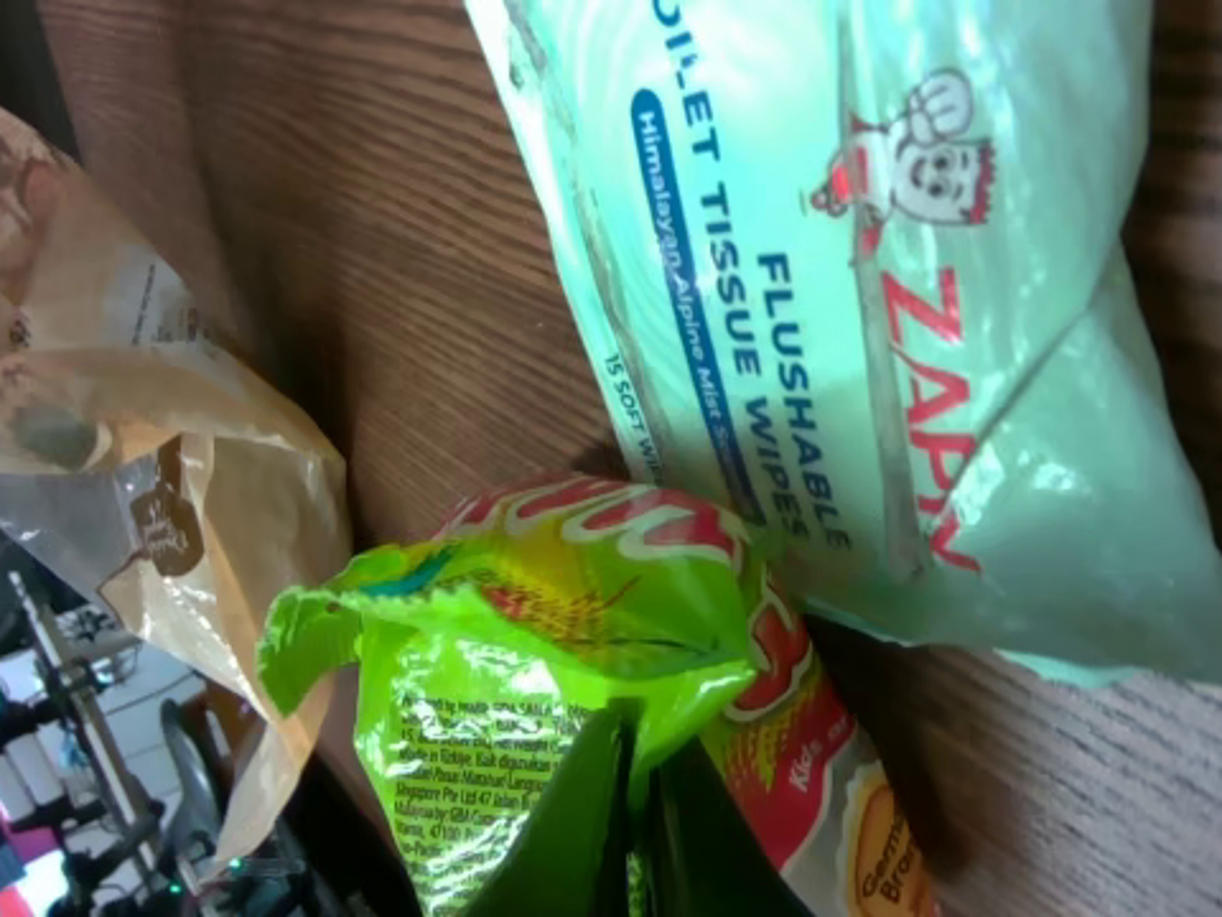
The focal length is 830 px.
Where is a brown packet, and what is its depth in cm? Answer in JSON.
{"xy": [36, 421], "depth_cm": 15.5}
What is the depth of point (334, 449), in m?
0.241
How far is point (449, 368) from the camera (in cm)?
18.6
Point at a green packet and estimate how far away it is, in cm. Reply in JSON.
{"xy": [833, 169], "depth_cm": 6.8}
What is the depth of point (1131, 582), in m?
0.074
